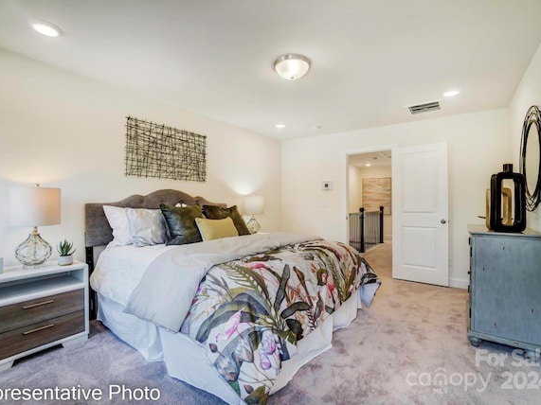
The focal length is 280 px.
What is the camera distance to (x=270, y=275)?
177cm

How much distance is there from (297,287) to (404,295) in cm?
218

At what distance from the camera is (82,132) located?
269 centimetres

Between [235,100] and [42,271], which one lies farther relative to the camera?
[235,100]

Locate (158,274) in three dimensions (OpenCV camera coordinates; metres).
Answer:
(-0.75, 0.49, 1.89)

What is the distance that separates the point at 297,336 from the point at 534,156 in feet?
7.78

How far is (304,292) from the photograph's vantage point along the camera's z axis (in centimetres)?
191

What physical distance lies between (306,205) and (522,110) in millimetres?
3151

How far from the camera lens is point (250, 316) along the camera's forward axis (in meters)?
1.50

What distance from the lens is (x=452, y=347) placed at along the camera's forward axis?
219 centimetres

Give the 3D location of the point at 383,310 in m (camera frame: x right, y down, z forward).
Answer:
(1.18, 1.13, 2.93)

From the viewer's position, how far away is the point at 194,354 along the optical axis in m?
1.68

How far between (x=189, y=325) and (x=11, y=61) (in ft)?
8.40

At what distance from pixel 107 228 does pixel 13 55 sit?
161 centimetres

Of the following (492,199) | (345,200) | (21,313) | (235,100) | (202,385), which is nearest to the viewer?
(202,385)

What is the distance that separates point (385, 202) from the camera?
8.19 metres

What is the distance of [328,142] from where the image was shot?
490cm

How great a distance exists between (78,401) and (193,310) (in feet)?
2.71

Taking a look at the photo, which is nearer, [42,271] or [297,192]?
[42,271]

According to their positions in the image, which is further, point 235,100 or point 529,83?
point 235,100

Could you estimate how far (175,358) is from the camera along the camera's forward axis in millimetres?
1791

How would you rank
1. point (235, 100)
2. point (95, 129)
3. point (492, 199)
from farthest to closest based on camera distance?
point (235, 100), point (95, 129), point (492, 199)

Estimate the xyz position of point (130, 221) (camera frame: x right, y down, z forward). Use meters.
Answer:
(-1.34, 0.19, 2.69)
